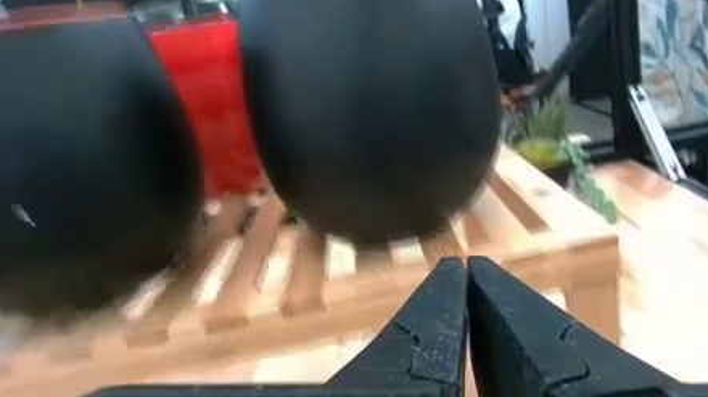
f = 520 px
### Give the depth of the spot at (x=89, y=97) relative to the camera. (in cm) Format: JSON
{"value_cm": 20.6}

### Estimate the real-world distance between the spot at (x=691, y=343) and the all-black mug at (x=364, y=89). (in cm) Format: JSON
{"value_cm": 35.9}

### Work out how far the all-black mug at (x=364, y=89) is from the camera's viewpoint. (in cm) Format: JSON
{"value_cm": 18.6}

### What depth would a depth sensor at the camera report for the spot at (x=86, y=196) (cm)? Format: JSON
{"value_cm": 21.0}

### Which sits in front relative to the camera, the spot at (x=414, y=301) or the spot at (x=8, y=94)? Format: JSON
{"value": "spot at (x=414, y=301)"}

